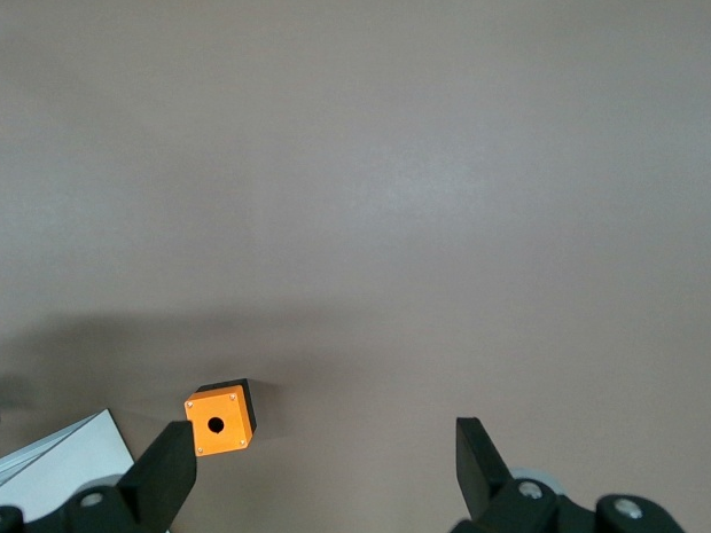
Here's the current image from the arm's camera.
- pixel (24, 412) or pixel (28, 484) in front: pixel (28, 484)
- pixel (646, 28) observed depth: 61.6 centimeters
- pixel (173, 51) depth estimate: 61.7 centimeters
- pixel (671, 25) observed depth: 61.6 centimeters
